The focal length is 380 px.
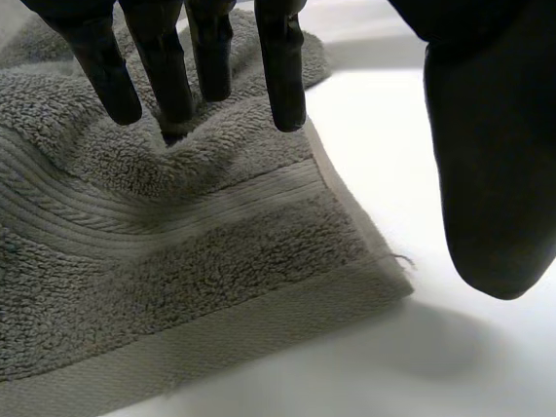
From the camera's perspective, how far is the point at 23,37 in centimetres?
33.3

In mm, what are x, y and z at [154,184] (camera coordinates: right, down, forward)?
(-60, -12, 188)

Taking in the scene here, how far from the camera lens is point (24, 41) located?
33.2 centimetres

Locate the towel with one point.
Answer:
[120,244]

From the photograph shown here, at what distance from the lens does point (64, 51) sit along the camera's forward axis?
0.328 meters

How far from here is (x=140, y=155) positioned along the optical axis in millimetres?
187

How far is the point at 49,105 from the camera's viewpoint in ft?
0.561

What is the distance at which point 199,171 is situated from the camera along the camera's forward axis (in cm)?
19.4

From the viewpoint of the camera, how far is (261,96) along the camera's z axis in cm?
23.0

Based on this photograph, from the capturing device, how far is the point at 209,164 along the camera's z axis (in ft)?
0.647
